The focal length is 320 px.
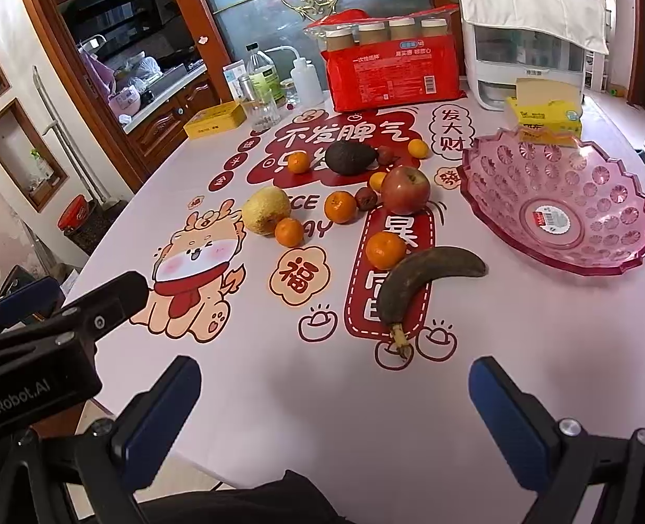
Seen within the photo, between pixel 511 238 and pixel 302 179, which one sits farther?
pixel 302 179

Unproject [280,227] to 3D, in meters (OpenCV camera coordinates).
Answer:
(-0.057, -0.046, 0.427)

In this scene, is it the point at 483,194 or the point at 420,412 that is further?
the point at 483,194

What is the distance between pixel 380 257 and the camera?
1.173 feet

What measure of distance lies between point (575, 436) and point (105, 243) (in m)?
0.819

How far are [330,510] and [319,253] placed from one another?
0.999ft

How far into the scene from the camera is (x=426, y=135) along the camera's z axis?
1.747ft

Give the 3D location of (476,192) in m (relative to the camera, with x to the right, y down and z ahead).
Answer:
(0.180, -0.082, 0.339)

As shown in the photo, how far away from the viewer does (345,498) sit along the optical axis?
0.230 metres

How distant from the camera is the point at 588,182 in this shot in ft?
1.081

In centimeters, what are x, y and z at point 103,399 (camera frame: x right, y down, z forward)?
(-33.0, 20.3, 36.3)

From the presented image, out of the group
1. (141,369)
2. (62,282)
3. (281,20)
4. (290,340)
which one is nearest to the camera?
(290,340)

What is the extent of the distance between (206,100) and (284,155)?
1617 mm

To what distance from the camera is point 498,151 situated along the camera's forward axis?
1.255 feet

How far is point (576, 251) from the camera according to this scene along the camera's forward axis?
299 millimetres

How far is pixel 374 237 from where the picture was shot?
1.205 feet

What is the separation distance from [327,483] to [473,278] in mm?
266

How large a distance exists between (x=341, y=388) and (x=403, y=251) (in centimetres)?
16.6

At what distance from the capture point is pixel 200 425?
309mm

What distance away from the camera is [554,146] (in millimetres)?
360

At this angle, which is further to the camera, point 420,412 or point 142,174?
point 142,174

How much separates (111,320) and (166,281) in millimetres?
399

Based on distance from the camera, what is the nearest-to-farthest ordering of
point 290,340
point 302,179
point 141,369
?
point 290,340 < point 141,369 < point 302,179
